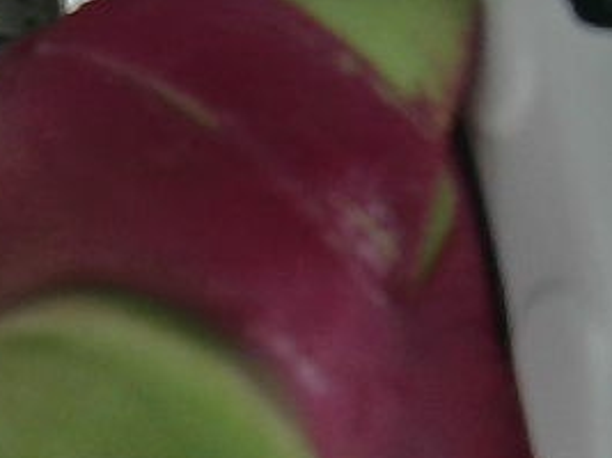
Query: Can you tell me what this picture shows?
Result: It is a blurry close-up of what looks like a dragon fruit with reddish-pink skin and green scales, next to a pale grey surface.
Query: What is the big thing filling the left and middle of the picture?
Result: It looks like a dragon fruit, seen very close up.
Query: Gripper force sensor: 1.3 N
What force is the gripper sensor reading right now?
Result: The gripper force sensor reads 1.3 N.
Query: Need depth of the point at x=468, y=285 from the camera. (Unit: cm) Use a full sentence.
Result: The distance between the lens and the point at x=468, y=285 is 7.9 cm.
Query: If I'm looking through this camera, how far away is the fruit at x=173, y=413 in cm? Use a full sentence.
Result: Looking through the camera, the fruit at x=173, y=413 is about 7.1 cm away.
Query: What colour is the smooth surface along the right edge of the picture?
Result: Pale grey
